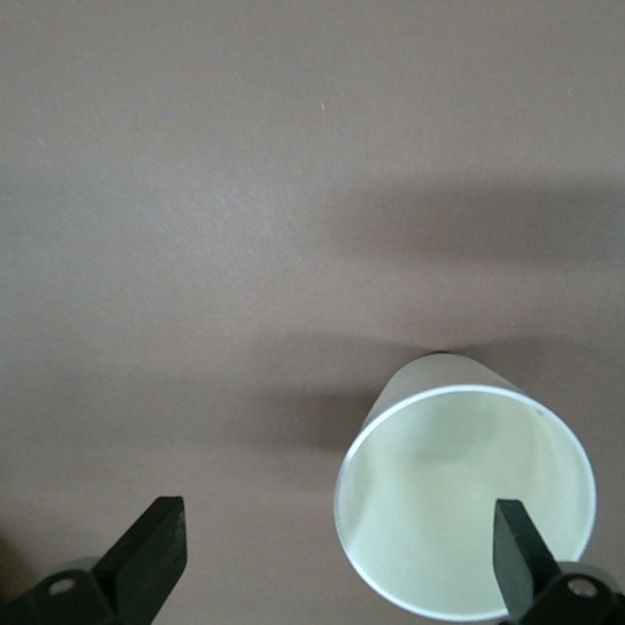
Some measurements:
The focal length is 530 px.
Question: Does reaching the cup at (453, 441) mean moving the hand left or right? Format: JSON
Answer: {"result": "right"}

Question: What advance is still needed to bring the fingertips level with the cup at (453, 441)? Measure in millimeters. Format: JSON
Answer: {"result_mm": 74}

